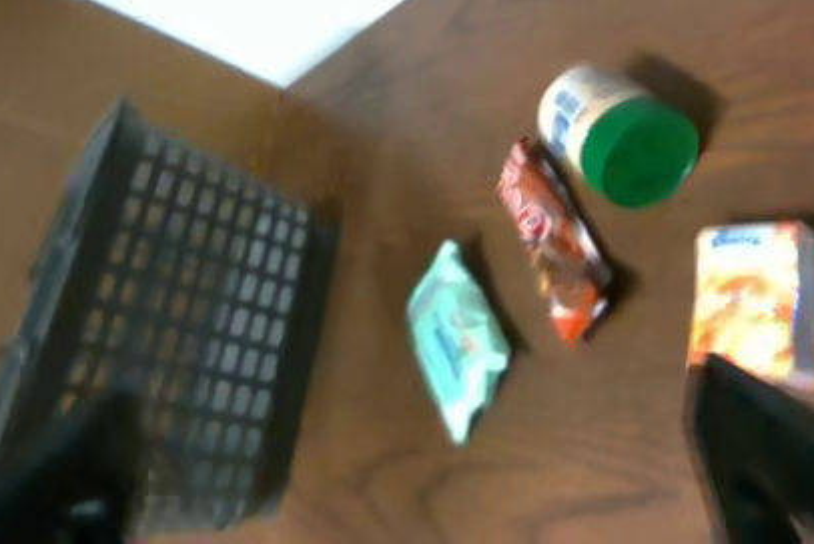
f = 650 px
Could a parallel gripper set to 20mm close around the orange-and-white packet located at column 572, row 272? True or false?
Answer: false
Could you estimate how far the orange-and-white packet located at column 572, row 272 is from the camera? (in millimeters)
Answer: 410
